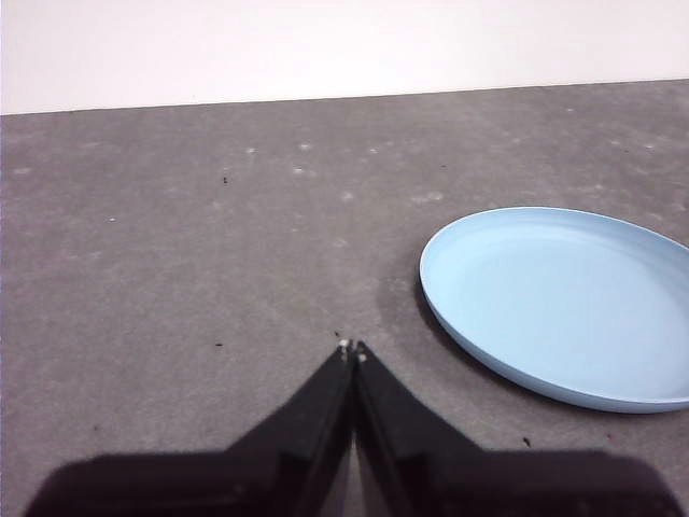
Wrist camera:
Q1. distance from camera to the spot at <34, 33> in cm?
A1. 64.6 cm.

Q2. What's the depth of the spot at <294, 49> in this frame in cm?
A2. 72.5 cm.

Q3. Give me the range from the camera to the spot at <241, 17>. Answer in cm.
A3. 68.9 cm.

Q4. Which is at less depth: the spot at <291, 49> or the spot at <608, 449>?
A4. The spot at <608, 449>.

Q5. Guess how far the spot at <68, 99> is from the lens. Answer in cm.
A5. 69.6 cm.

Q6. Estimate depth: the spot at <568, 198>. Answer in cm.
A6. 48.1 cm.

Q7. How far from the spot at <568, 198> is the spot at <608, 449> in cm?
A7. 29.4 cm.

Q8. I want to know how far the spot at <68, 99> is from the spot at <241, 17>. Answer in cm.
A8. 27.2 cm.

